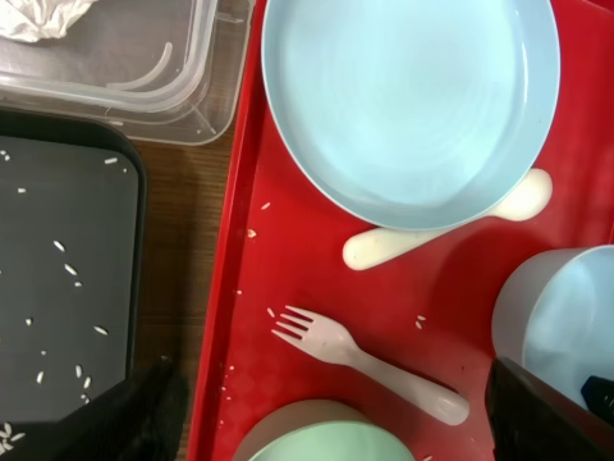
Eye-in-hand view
[request] Depth difference? the spot at pixel column 500, row 105 vs. the spot at pixel column 4, row 434.
[reply] 34mm
[request] What's farther from the viewpoint: the spot at pixel column 161, row 430 or the spot at pixel column 44, row 137?
[reply] The spot at pixel column 44, row 137
[request] Judging from the image, how far is the spot at pixel column 459, row 129 from the spot at pixel column 161, row 430?
[reply] 237mm
[request] farther from camera: the spot at pixel column 459, row 129 or the spot at pixel column 548, row 437?
[reply] The spot at pixel column 459, row 129
[request] Give the depth of the spot at pixel column 297, row 206 relative to the camera.
[reply] 243mm
[request] Estimate, in the real 3D scene, the distance from the spot at pixel column 4, row 434 to the spot at pixel column 44, row 137.
[reply] 155mm
